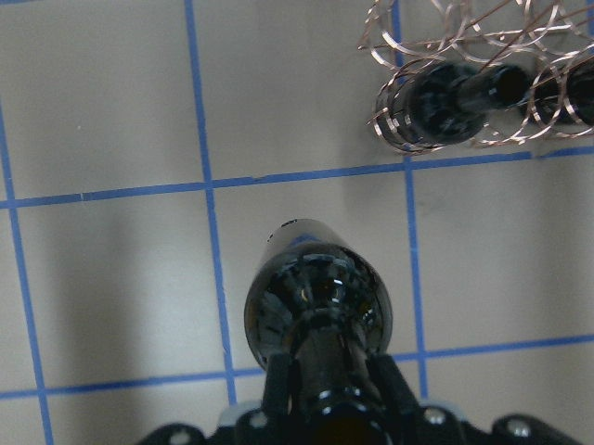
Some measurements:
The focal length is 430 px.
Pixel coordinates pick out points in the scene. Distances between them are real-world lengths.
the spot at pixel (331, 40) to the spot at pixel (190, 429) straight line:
484 millimetres
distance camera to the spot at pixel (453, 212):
527 millimetres
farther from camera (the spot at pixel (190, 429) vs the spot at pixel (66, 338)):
the spot at pixel (66, 338)
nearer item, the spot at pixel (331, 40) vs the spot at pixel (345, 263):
the spot at pixel (345, 263)
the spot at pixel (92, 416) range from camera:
545 millimetres
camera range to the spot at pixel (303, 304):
182 millimetres
